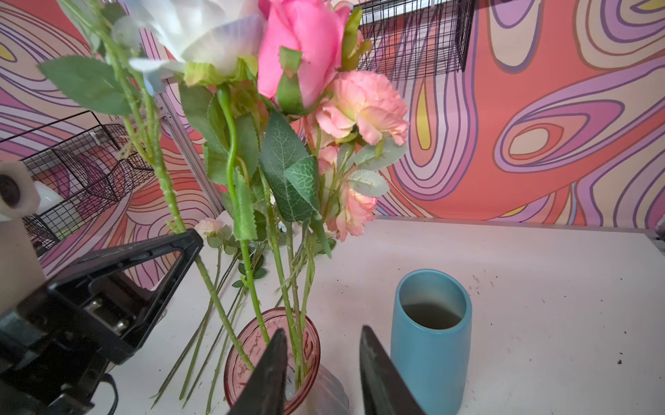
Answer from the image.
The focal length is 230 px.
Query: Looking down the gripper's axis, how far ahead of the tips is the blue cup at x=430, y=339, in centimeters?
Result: ~8.3 cm.
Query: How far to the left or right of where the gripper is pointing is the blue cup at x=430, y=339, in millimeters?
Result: 103 mm to the right.
